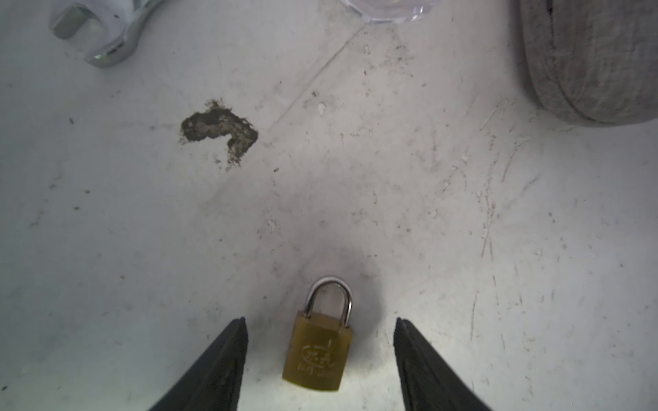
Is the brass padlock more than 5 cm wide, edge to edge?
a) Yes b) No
b
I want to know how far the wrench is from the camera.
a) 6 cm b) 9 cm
b
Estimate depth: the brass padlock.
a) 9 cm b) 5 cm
a
